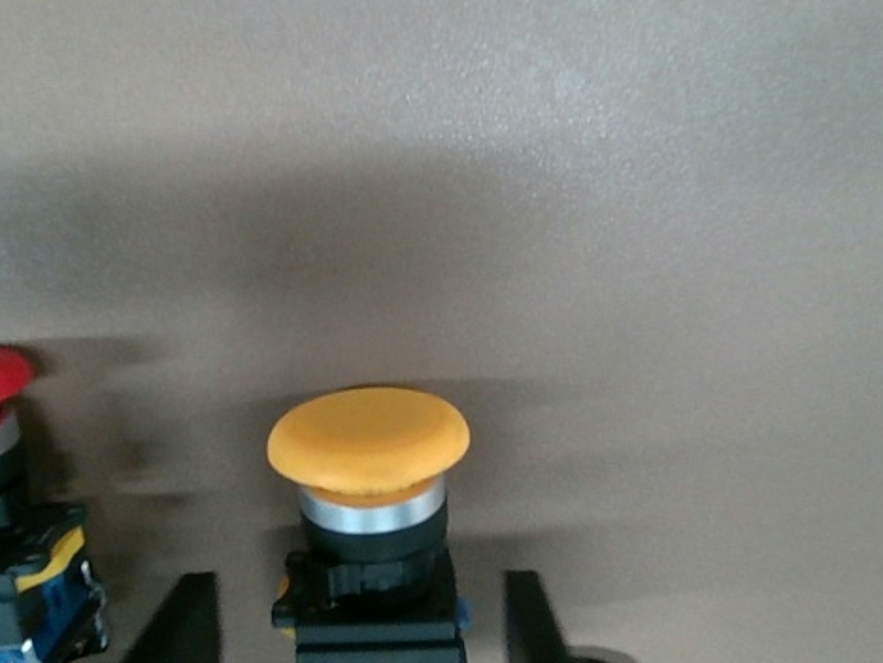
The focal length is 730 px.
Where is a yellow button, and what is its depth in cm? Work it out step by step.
Position in the image: (359, 439)
Endpoints: (268, 441), (468, 441)
Apparent size = 468 - 268 = 200 px
True size ≈ 3.9 cm
Distance from the camera = focal length × true size / apparent size = 730 × 3.9 / 200 = 14.2 cm
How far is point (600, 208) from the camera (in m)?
0.151
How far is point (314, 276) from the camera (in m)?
0.153
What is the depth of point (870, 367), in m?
0.159
